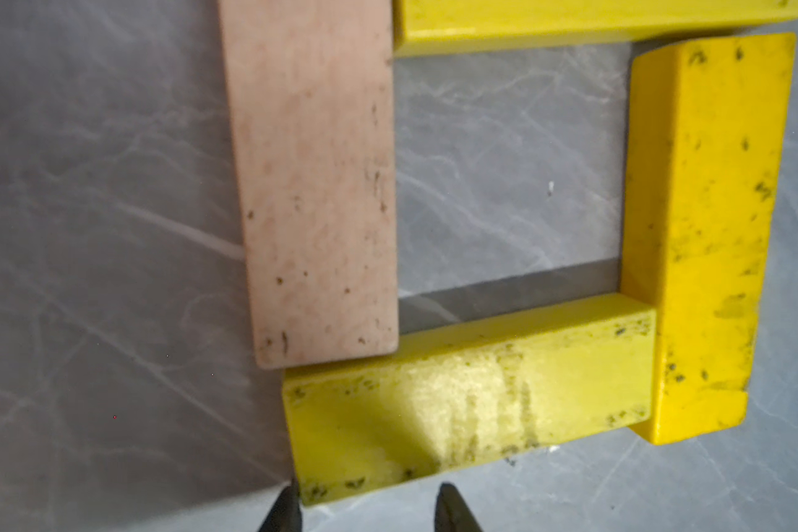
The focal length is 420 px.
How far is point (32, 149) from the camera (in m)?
0.078
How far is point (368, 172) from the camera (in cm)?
7.8
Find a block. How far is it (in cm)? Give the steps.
Position in the image: (708, 97)
Edge pixels: (670, 442), (715, 38)
Apparent span = sqrt((715 - 670)**2 + (442 - 38)**2) = 406 px
Actual span ~ 9.2 cm
Depth = focal length * actual span / apparent span = 420 * 9.2 / 406 = 9.5 cm
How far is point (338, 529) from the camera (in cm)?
11.1
